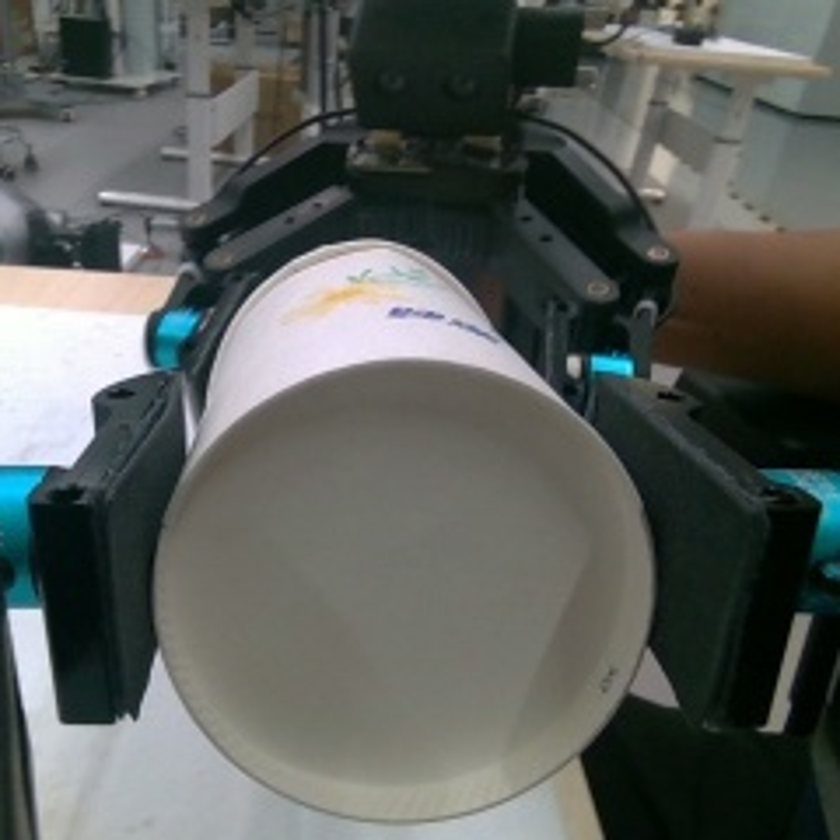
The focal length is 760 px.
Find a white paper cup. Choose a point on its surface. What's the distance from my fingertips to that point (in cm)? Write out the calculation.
Where the fingertips would meet: pixel (383, 469), depth: about 11.4 cm
White paper cup: pixel (404, 572), depth: about 8.4 cm
Ahead = object depth - fingertip depth = 8.4 - 11.4 = -3.0 cm
Right of the fingertips: about 0.0 cm
Down from the fingertips: about 0.9 cm
Straight-line distance = sqrt(ahead^2 + right^2 + down^2) = sqrt((-3.0)^2 + 0.0^2 + 0.9^2) = 3.1 cm
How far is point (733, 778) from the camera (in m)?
0.36
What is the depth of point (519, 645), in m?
0.09
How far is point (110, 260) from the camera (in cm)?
190.4
